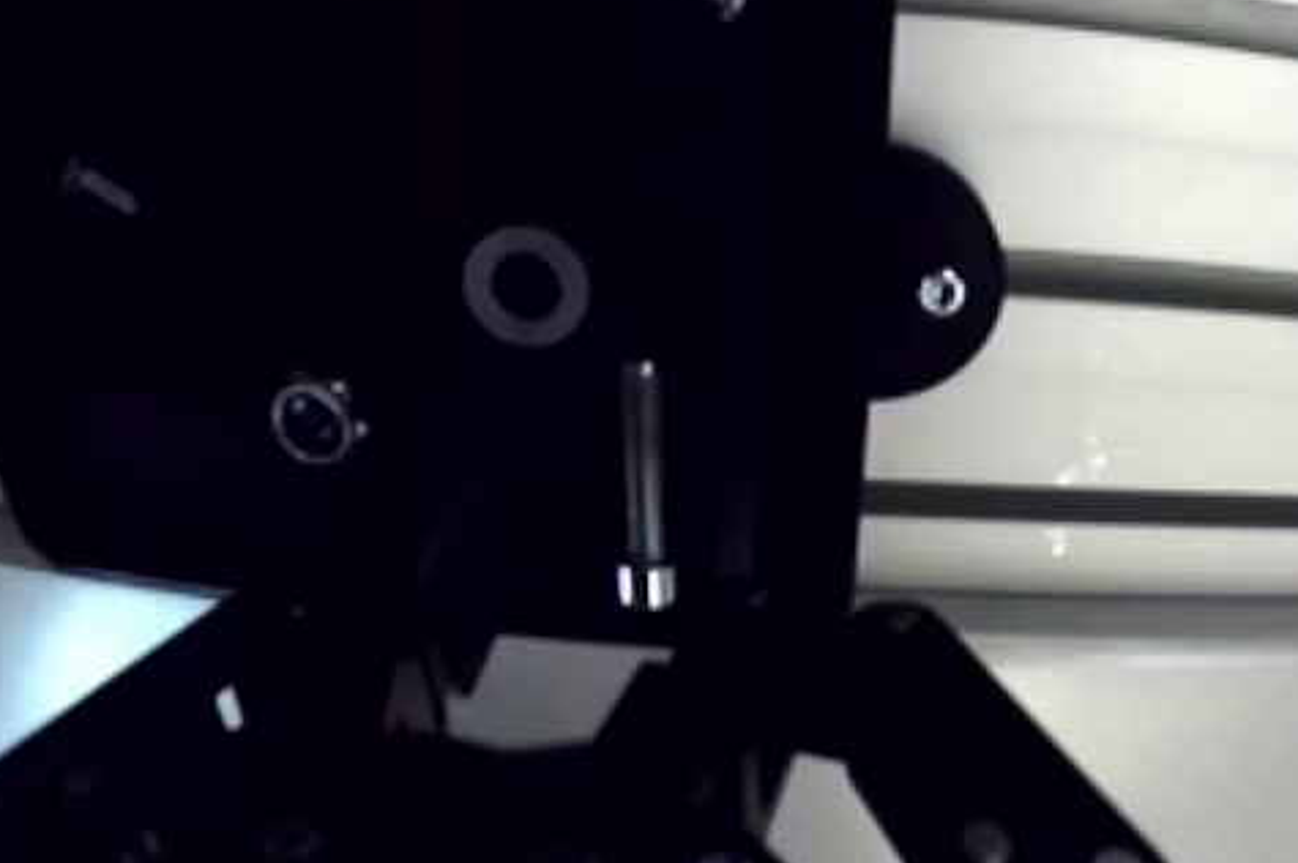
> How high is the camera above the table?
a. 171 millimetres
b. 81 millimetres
a. 171 millimetres
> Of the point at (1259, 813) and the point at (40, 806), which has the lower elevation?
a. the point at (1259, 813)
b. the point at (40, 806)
a. the point at (1259, 813)
